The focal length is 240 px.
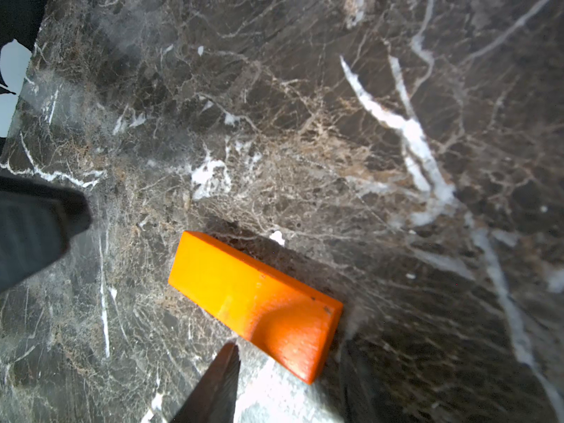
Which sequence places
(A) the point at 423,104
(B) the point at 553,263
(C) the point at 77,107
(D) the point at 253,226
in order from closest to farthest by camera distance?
(B) the point at 553,263
(A) the point at 423,104
(D) the point at 253,226
(C) the point at 77,107

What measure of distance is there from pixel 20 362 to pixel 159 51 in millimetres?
304

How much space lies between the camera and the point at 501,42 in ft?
0.283

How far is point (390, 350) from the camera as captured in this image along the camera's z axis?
0.089 meters

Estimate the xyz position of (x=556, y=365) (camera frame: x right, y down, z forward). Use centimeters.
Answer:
(8.2, 4.3, 6.8)

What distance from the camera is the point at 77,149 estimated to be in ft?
0.770

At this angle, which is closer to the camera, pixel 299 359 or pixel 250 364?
pixel 299 359

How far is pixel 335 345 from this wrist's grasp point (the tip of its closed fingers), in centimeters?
2.1

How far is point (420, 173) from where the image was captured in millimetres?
93

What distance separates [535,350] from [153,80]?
0.252 meters

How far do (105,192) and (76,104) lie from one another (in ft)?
0.391

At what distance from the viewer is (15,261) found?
0.205 ft

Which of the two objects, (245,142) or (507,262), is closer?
(507,262)

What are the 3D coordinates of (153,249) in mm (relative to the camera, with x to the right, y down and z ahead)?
(-86, 24, 161)

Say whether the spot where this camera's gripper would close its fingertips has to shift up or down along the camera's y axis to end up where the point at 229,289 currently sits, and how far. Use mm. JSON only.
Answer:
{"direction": "up", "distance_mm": 20}

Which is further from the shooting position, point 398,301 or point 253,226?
point 253,226

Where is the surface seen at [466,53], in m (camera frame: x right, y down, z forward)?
(0.071, -0.056, 0.091)

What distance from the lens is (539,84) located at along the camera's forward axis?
80 millimetres

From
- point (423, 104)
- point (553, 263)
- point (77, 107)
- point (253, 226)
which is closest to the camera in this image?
point (553, 263)

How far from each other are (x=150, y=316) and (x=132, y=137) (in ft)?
0.422

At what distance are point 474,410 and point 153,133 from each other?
221 millimetres

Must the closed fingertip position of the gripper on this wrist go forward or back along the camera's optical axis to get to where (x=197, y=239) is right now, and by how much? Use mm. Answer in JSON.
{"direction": "forward", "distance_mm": 27}

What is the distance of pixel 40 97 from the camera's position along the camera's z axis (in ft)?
0.987

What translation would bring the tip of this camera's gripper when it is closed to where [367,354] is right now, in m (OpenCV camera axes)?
(0.032, 0.000, -0.002)

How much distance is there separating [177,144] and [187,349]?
0.121 metres

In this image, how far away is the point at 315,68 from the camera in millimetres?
121

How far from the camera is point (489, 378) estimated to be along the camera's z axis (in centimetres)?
7.5
